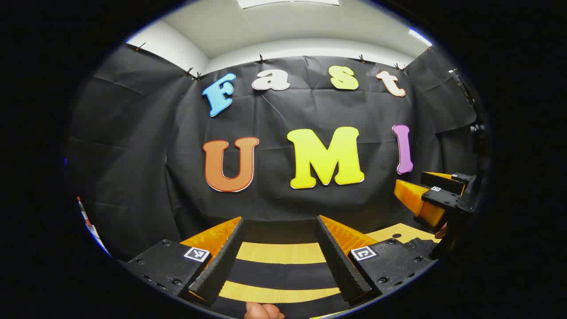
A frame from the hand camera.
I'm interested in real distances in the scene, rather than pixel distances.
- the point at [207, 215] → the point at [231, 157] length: 34.4 centimetres.
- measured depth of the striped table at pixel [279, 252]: 52.3 centimetres.
